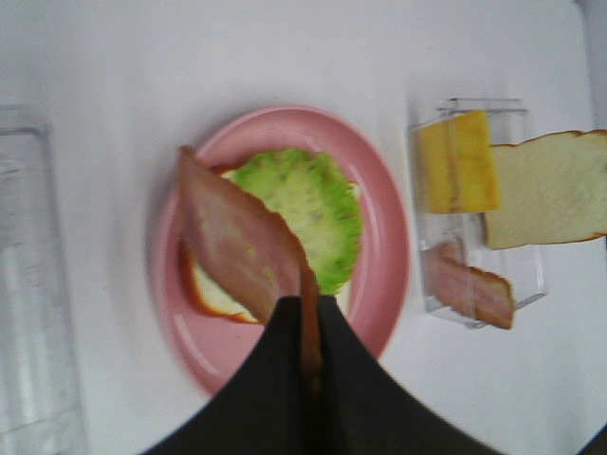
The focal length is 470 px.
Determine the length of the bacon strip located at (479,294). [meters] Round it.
Approx. 0.10 meters.
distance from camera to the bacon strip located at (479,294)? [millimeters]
Approx. 381 millimeters.
